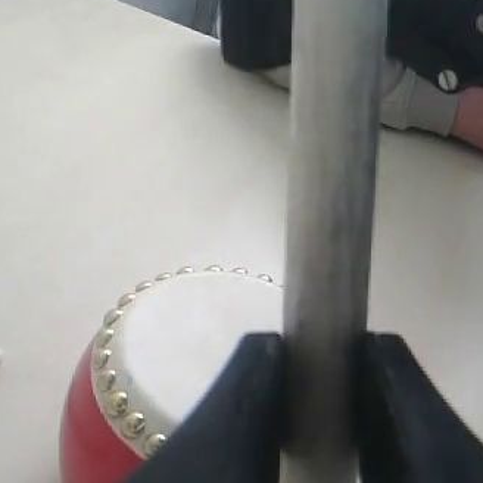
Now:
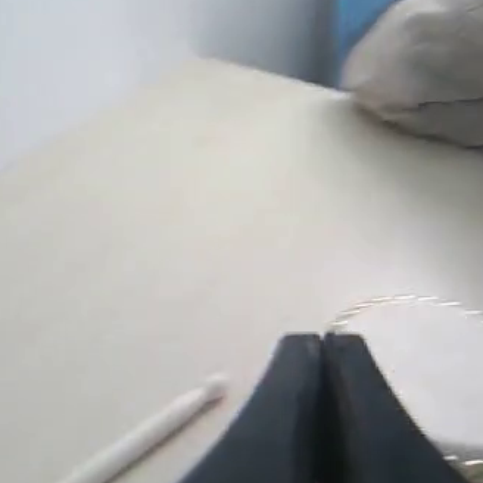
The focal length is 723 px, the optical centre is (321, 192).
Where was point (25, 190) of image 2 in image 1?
out of view
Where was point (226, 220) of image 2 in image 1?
[42, 167]
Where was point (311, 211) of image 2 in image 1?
[146, 164]
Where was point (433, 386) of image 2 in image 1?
hidden
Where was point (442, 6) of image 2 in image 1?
out of view
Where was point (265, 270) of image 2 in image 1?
[79, 227]
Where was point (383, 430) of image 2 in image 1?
on the gripper
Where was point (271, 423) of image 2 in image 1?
on the gripper
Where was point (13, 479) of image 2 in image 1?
out of view
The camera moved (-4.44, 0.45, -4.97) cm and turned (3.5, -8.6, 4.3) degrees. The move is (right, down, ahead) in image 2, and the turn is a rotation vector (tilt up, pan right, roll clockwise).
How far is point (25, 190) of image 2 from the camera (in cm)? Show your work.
In image 1: out of view, so can't triangulate
Estimated depth ~ 63.6 cm
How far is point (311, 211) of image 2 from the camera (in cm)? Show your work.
In image 1: (146, 164)
Lens distortion: small
With the camera's turn undone = (146, 164) rotated by (-3.5, 8.6, -4.3) degrees = (258, 217)
Parallax in x = 258 - 311 = -53 px
Pixels from centre = 258 - 321 = -63 px
Depth = (focal length * move right - pixels from centre * move ahead) / parallax = (723 * (-4.44) - (-63) * (-4.97)) / (-53) = (-3210.12 - 313.11) / (-53) = -3523.23 / (-53) = 66.5 cm
